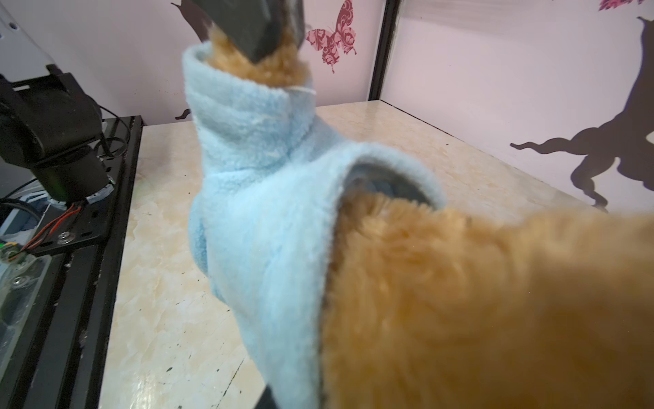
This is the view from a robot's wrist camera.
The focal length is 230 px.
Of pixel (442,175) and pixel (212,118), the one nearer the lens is pixel (212,118).
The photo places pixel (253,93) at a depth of 7 cm.
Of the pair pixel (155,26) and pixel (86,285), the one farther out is pixel (155,26).
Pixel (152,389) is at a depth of 18 cm.
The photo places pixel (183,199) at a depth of 35 cm.
